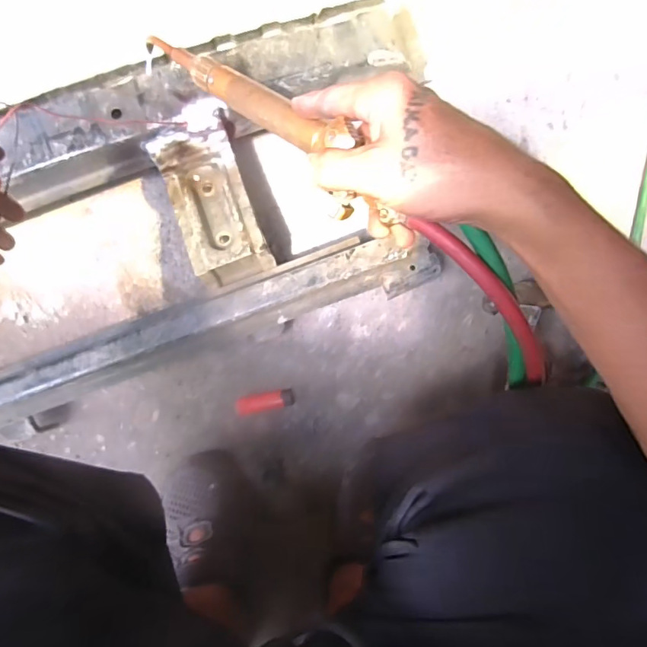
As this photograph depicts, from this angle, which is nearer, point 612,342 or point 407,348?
point 612,342

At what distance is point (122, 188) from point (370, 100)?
1.647 feet

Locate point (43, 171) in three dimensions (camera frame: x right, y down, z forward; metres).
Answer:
(-0.338, -0.183, 0.535)

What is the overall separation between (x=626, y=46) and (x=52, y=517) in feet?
2.799

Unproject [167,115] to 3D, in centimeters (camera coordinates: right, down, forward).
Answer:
(-18.6, -24.8, 52.8)

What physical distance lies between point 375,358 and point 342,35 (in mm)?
417

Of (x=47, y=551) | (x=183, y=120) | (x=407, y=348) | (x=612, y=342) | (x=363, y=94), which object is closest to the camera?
(x=612, y=342)

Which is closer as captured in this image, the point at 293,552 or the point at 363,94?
the point at 363,94

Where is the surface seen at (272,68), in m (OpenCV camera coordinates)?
(-0.061, -0.308, 0.535)

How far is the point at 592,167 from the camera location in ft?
1.991

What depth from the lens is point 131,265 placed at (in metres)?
0.623

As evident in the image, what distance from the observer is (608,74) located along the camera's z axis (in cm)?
61.8

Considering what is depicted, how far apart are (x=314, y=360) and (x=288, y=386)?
0.051 metres

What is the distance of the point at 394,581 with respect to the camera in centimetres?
30.7

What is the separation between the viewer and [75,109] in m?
0.527

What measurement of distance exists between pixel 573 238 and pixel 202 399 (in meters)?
0.528

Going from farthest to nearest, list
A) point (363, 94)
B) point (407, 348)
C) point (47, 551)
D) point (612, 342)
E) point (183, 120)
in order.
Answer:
point (407, 348) > point (183, 120) > point (47, 551) > point (363, 94) > point (612, 342)

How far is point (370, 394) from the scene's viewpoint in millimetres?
631

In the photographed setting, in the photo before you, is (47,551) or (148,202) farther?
(148,202)

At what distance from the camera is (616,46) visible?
0.613 meters

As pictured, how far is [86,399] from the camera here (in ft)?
2.048

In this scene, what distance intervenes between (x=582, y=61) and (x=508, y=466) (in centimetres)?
62.5

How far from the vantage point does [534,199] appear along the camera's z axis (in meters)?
0.210
